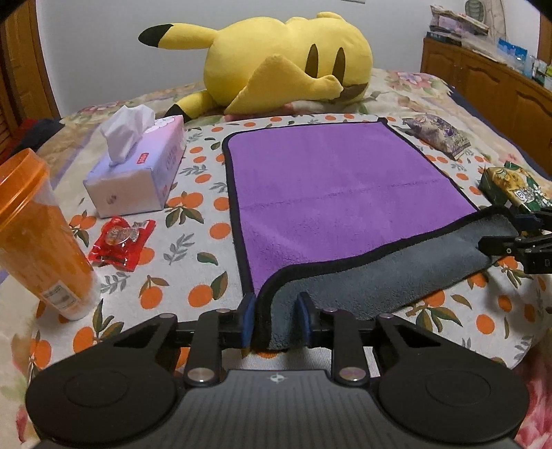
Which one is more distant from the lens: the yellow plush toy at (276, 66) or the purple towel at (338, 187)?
yellow plush toy

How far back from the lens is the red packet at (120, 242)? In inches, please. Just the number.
8.2

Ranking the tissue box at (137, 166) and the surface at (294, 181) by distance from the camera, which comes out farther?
surface at (294, 181)

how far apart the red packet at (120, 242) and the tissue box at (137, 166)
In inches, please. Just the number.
3.0

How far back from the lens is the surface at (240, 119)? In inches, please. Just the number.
18.3

